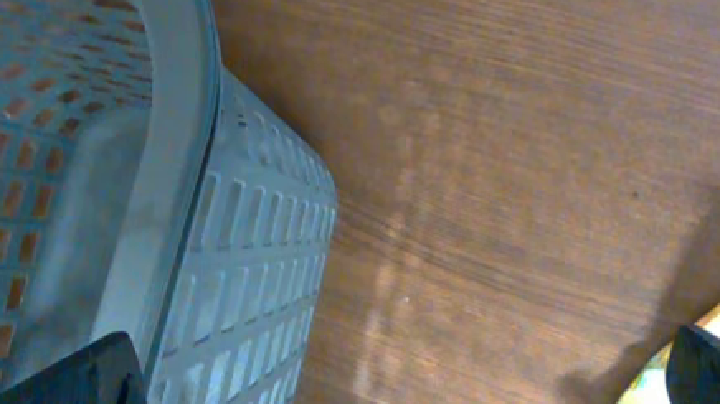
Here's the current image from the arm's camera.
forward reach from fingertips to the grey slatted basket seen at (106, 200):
30 centimeters.
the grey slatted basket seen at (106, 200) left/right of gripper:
Left.
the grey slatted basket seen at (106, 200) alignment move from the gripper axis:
Left by 24 centimeters; down by 14 centimeters.
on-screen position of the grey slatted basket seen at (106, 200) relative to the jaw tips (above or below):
Above.
